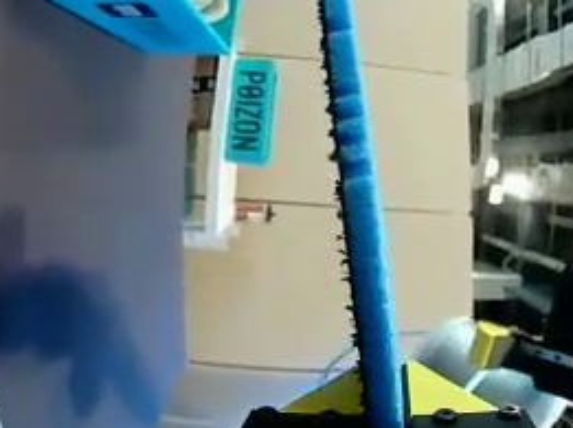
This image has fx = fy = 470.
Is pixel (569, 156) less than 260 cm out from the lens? Nope.
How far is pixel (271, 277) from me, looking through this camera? I'd estimate 224.2 cm.
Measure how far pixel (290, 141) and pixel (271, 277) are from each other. That's roughly 67.7 cm.
